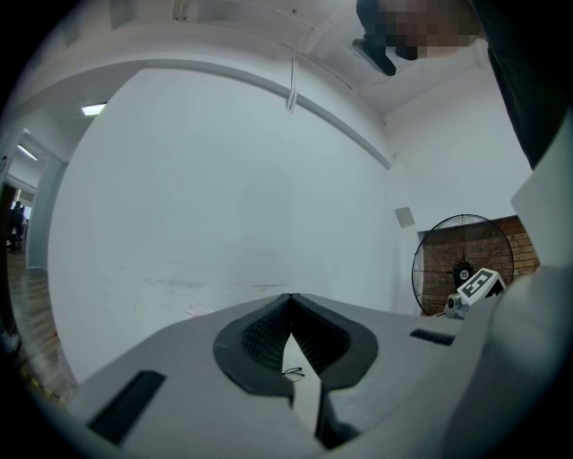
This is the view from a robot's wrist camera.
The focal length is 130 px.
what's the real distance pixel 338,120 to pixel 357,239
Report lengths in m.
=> 0.886
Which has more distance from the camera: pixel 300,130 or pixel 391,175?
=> pixel 391,175
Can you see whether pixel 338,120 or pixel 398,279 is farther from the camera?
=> pixel 398,279
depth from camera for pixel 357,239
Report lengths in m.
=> 0.759
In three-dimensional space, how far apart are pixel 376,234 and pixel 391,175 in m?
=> 0.843
